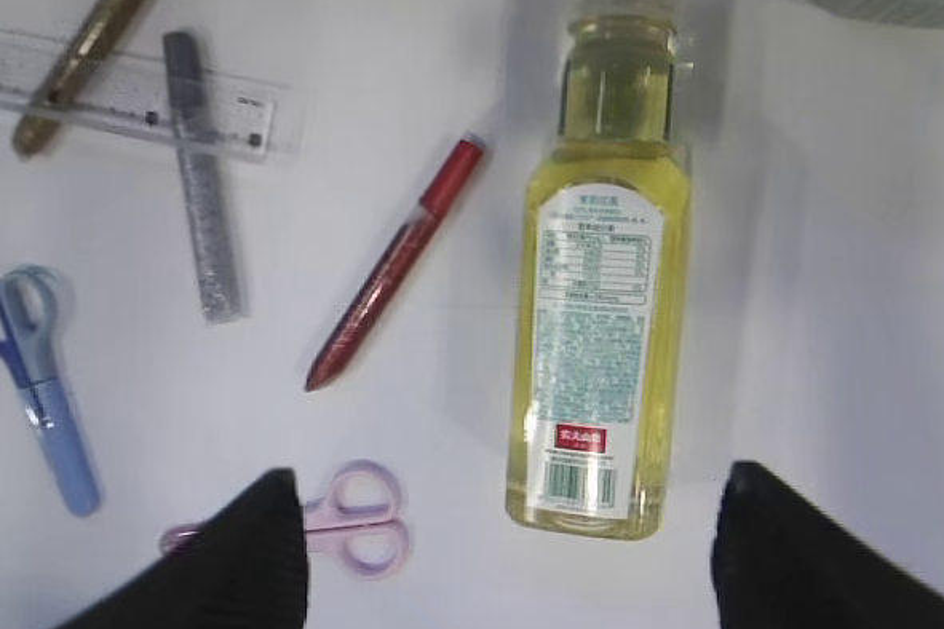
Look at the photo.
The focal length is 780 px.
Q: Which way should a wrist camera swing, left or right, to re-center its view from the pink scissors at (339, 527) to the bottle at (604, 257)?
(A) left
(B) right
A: (B)
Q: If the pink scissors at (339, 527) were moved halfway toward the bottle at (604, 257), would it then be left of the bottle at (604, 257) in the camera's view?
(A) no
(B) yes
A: (B)
